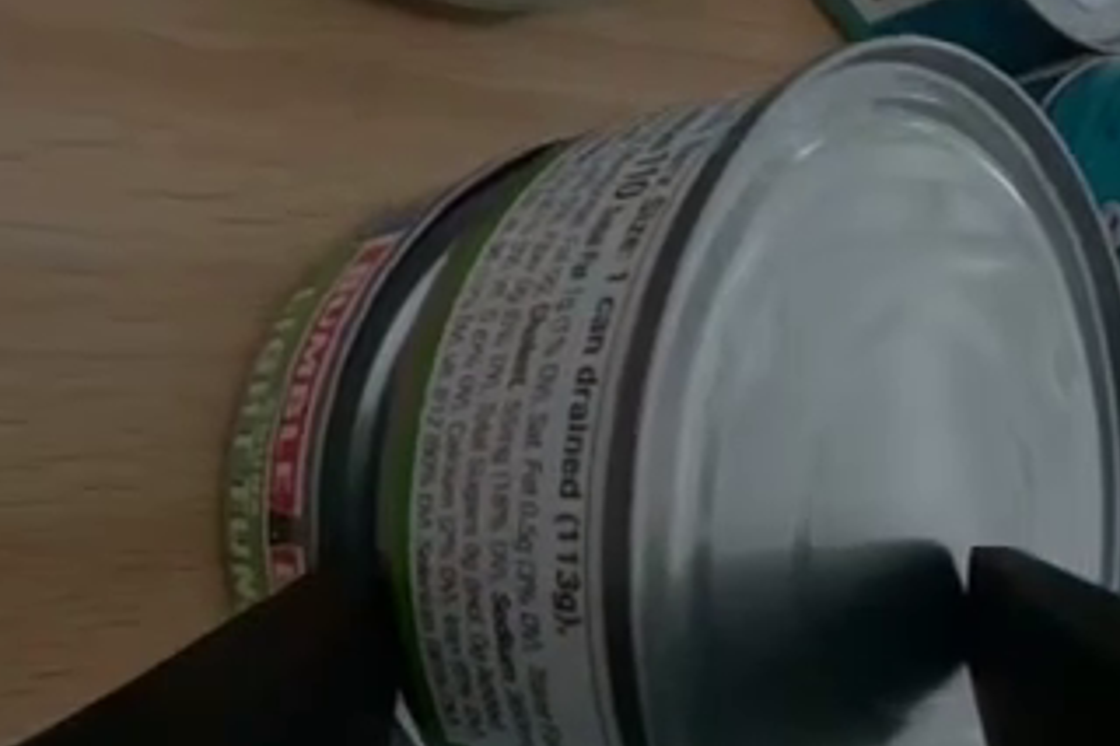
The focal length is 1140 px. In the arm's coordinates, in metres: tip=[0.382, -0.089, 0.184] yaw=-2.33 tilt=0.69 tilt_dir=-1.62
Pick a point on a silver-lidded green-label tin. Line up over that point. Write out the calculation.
Silver-lidded green-label tin: pixel (789, 478)
Going straight down, the gripper lands at: (677, 590)
Offset right in the image: about -0.003 m
Offset up in the image: about 0.010 m
Image right, in the arm's axes = (cos(yaw), sin(yaw)) = (cos(-2.33), sin(-2.33)) = (-0.688, -0.725)
Image up, in the arm's axes = (-sin(yaw), cos(yaw)) = (0.725, -0.688)
Move = offset right * image right + offset up * image up = -0.003 * (-0.688, -0.725) + 0.010 * (0.725, -0.688) = (0.009, -0.005) m
Target = tip + move = (0.382, -0.089) + (0.009, -0.005) = (0.391, -0.094) m
Distance to move = sqrt(0.009^2 + (-0.005)^2) = 0.010 m
Lined up already (within 0.02 m)? 0.010 < 0.02, so yes
